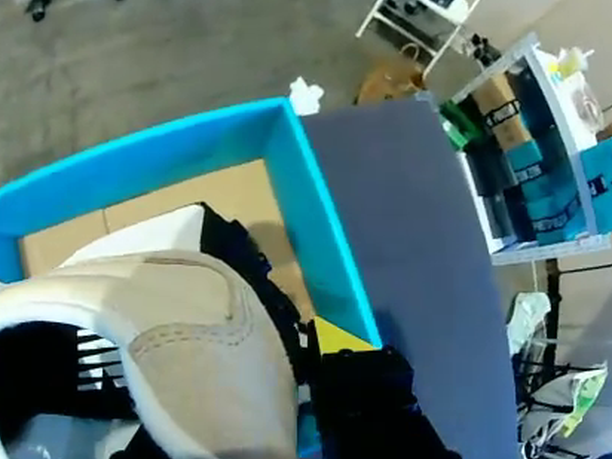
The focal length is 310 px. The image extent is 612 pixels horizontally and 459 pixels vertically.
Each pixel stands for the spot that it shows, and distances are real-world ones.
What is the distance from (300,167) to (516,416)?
660 mm

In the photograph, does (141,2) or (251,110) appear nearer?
(251,110)

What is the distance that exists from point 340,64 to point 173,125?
54.74 inches

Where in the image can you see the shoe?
[193, 351]

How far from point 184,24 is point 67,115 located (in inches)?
27.83

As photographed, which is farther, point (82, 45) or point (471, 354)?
point (82, 45)

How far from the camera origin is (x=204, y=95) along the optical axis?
116.9 centimetres

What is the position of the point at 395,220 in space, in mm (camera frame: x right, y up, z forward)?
(128, 11, 434)

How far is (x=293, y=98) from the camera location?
4.188 feet

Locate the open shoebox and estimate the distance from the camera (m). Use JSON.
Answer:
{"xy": [305, 187], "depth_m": 0.277}

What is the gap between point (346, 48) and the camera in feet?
4.637

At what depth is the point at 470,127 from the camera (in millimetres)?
1157

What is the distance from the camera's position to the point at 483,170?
3.996 ft

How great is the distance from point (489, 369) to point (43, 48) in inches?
82.01

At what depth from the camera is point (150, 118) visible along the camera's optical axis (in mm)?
1092

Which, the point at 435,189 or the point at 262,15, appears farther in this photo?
the point at 262,15

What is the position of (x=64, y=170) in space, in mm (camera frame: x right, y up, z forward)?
(-203, 46, 203)

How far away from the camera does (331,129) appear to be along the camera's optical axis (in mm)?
430

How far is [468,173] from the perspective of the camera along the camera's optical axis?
50.71 inches
